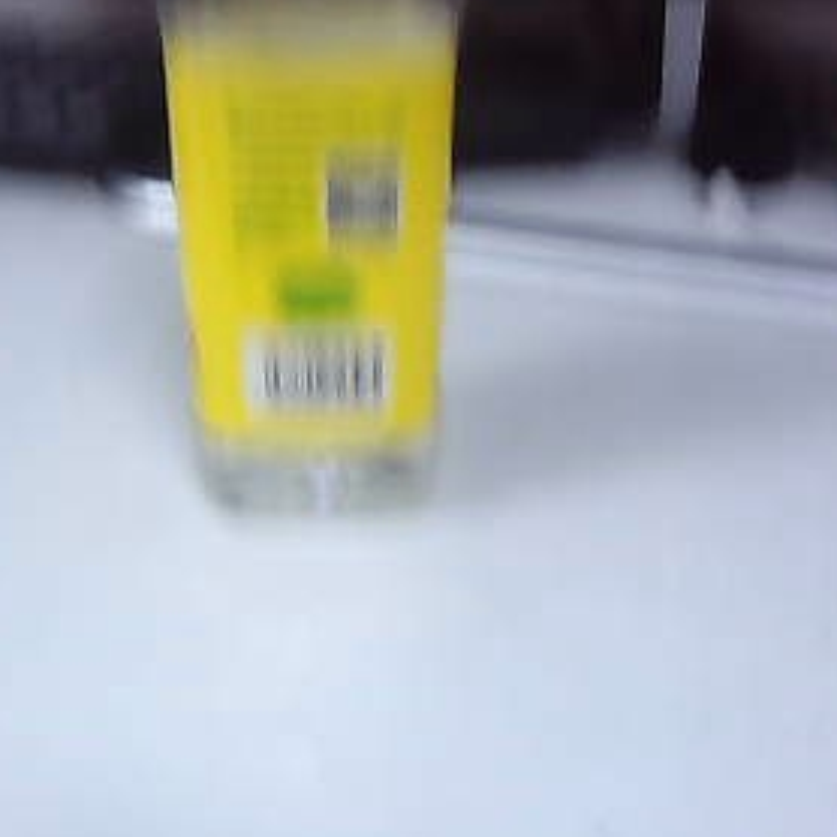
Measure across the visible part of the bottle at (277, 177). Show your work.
Actual size ≈ 5.5 cm
Edges: (176, 177), (450, 177)
Apparent size = 450 - 176 = 274 px
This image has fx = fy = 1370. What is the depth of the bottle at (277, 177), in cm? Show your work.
Depth = focal length · actual size / apparent size = 1370 · 5.5 / 274 = 27.5 cm
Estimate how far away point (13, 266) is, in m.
0.43
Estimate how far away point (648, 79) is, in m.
0.51
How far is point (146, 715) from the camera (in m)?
0.26
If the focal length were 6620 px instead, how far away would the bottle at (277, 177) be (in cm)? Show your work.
Depth = focal length · actual size / apparent size = 6620 · 5.5 / 274 = 132.9 cm
